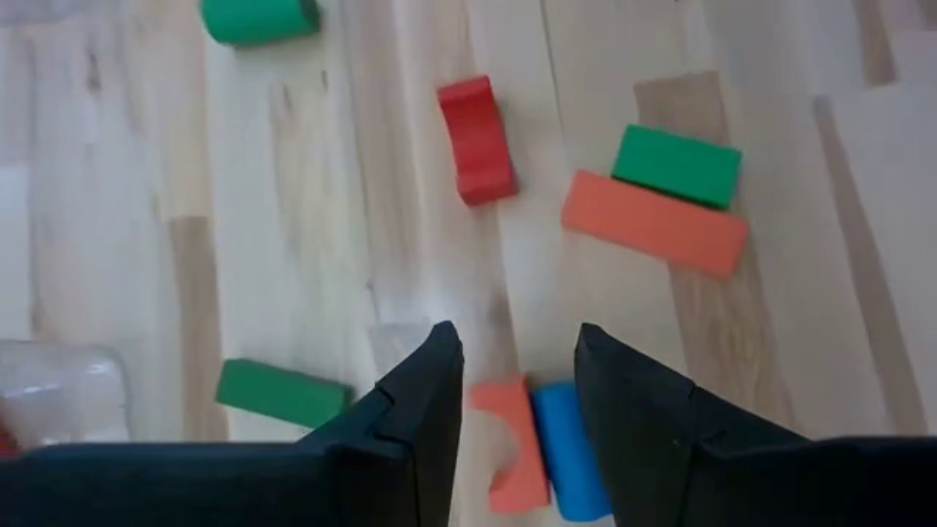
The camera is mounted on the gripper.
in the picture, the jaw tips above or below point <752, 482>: Above.
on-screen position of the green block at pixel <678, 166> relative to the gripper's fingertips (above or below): Above.
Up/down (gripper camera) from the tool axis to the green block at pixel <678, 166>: Up.
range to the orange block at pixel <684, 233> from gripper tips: 166 millimeters.
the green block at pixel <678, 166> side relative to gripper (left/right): Right.
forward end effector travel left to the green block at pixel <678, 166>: 152 millimeters.
